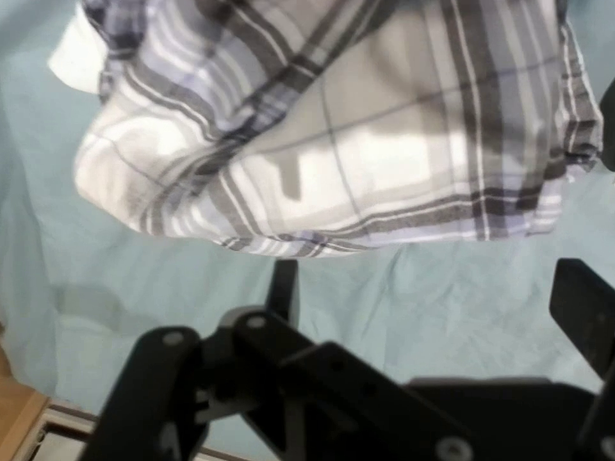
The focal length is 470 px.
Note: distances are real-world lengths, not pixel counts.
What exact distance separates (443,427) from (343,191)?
0.130 metres

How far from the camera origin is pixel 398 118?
6.80 inches

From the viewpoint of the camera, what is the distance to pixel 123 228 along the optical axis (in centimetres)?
43.6

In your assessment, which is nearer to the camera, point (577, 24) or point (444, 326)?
point (577, 24)

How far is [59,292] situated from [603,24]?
56.8cm

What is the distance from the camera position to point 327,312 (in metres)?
0.484

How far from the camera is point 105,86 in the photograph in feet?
0.859

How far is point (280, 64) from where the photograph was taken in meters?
0.185

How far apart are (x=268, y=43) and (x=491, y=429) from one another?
0.510ft

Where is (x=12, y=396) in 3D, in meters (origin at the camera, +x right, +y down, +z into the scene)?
(-0.514, 0.290, 0.862)

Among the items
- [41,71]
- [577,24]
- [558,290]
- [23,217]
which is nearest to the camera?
[558,290]

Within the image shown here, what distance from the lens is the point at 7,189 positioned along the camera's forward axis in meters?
0.415

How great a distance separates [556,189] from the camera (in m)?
0.181

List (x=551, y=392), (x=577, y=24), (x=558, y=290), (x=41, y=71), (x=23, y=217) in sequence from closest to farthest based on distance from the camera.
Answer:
(x=551, y=392) < (x=558, y=290) < (x=577, y=24) < (x=41, y=71) < (x=23, y=217)

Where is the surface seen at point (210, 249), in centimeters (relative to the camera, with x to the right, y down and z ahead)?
(-8.8, 1.7, 43.5)

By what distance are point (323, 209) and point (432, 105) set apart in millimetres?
62

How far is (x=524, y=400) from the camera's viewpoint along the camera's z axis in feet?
0.291

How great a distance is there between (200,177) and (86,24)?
125 mm

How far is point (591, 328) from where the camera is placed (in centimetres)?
13.1

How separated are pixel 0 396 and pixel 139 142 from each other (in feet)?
2.602

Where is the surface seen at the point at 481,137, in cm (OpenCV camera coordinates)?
(6.5, -3.4, 17.1)

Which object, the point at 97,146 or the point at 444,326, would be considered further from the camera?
the point at 444,326

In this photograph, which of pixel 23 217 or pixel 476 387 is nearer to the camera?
pixel 476 387
